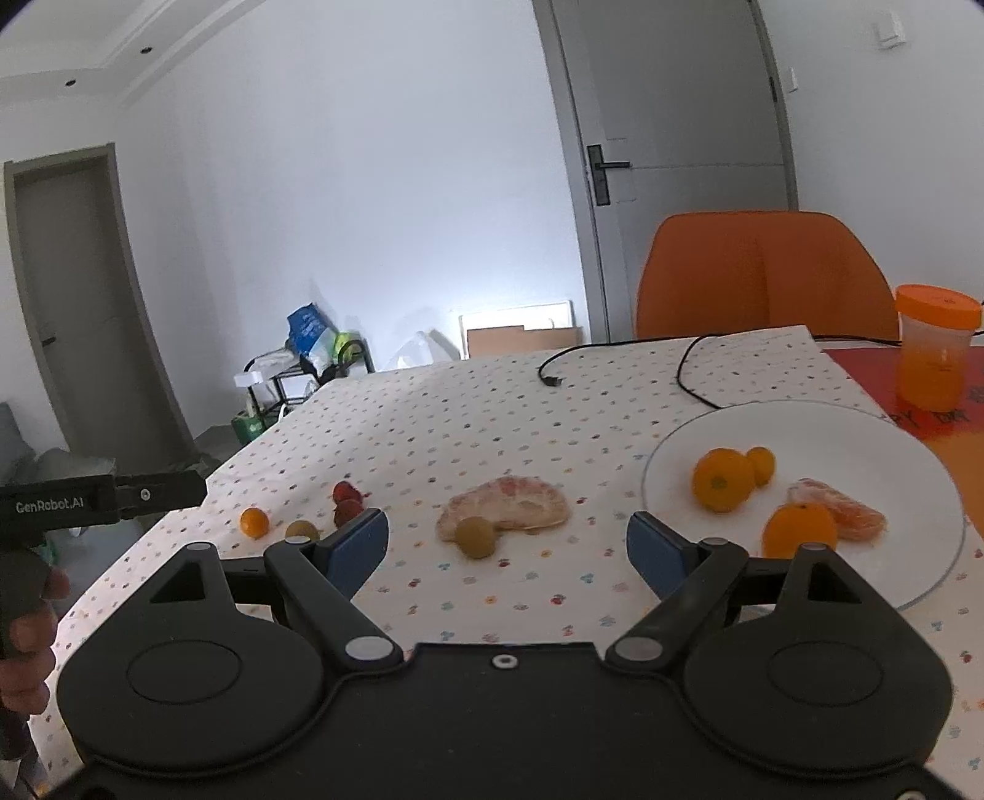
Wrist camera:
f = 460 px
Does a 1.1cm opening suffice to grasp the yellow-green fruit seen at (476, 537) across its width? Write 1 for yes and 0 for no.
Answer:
0
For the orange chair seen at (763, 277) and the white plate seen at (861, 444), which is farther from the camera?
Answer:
The orange chair, it's more distant.
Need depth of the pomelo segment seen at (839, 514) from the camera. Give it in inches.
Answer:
Depth: 8.1in.
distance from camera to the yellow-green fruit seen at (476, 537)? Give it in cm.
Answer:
It's 27.3cm away.
